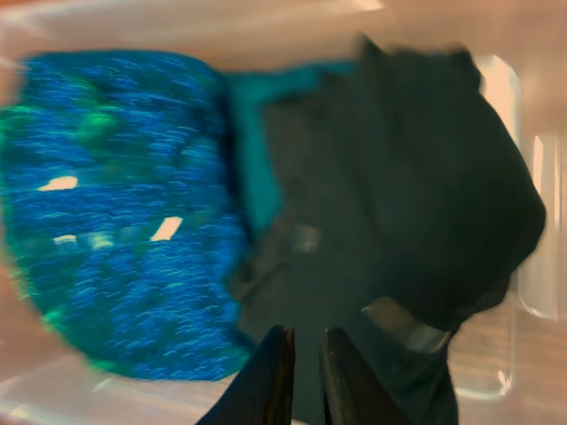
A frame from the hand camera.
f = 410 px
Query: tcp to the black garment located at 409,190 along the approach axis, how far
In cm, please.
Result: 10.2 cm or so.
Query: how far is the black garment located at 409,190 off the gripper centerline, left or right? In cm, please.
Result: 4.8 cm right, approximately.
